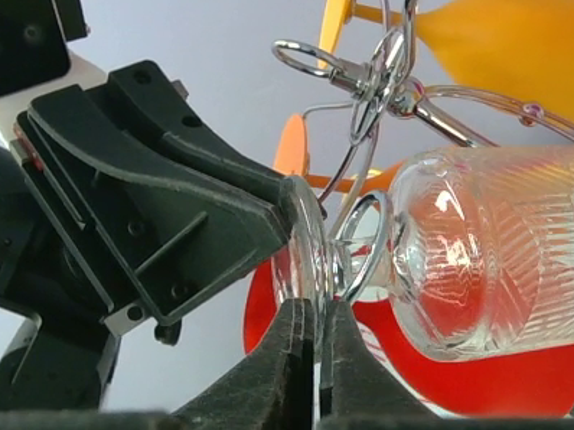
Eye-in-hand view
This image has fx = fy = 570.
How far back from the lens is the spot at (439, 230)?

16.6 centimetres.

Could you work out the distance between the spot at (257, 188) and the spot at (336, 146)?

47.1 centimetres.

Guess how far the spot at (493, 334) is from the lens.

16.4 centimetres.

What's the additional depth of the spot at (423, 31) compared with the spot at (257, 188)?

14.1 centimetres.

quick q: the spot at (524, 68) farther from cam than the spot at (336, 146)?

No.

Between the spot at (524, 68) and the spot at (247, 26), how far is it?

36.3 centimetres.

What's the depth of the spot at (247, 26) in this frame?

60.9 centimetres.

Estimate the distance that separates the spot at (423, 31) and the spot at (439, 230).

20.5 centimetres.

